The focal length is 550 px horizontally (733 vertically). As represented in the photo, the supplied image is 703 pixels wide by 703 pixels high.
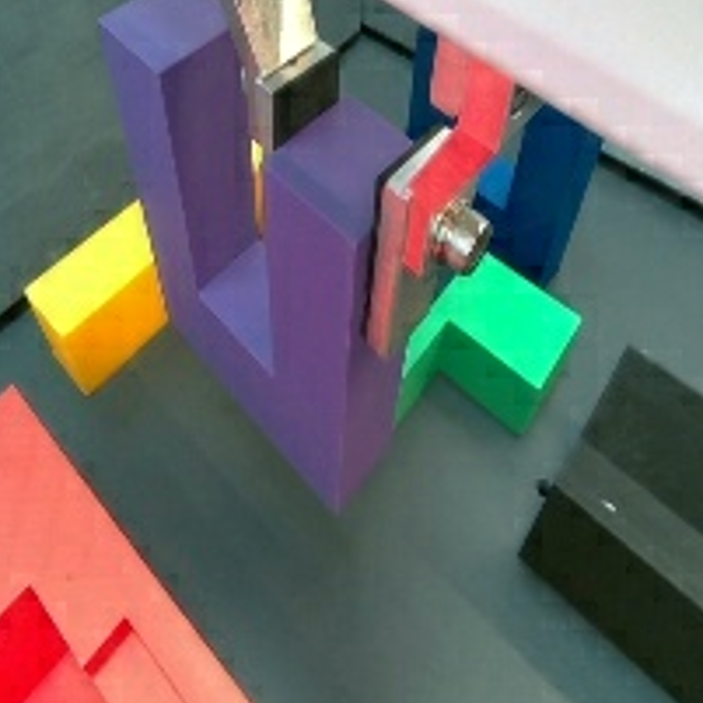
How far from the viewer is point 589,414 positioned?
289 mm

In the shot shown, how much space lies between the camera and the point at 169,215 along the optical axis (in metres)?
0.196

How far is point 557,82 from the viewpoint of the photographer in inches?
2.76

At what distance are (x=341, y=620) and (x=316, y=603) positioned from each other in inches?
0.47

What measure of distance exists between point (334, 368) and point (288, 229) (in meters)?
0.034

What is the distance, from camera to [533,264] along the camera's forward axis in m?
0.315

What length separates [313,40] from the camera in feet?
0.484

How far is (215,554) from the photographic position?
0.241 meters

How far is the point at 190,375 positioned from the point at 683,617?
231mm

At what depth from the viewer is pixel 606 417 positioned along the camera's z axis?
0.268 meters

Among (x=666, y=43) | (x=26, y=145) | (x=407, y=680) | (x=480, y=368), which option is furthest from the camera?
(x=26, y=145)

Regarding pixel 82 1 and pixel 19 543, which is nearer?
pixel 19 543

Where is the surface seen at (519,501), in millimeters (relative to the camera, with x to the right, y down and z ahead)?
(79, 54, 263)

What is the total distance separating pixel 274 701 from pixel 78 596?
8.4cm

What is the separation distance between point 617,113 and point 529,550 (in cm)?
19.8

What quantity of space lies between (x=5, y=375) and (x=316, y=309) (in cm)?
22.4

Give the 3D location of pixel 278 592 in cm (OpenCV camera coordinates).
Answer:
(-3.2, 7.9, 23.4)

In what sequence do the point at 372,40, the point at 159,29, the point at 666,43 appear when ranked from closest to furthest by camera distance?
the point at 666,43 → the point at 159,29 → the point at 372,40

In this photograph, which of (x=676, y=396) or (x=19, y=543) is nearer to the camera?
(x=19, y=543)

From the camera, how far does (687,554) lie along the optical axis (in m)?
0.246

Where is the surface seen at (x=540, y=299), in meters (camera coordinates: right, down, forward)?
(0.095, -0.020, 0.286)

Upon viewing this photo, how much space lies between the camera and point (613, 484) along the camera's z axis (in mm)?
262

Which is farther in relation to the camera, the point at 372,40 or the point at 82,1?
the point at 372,40
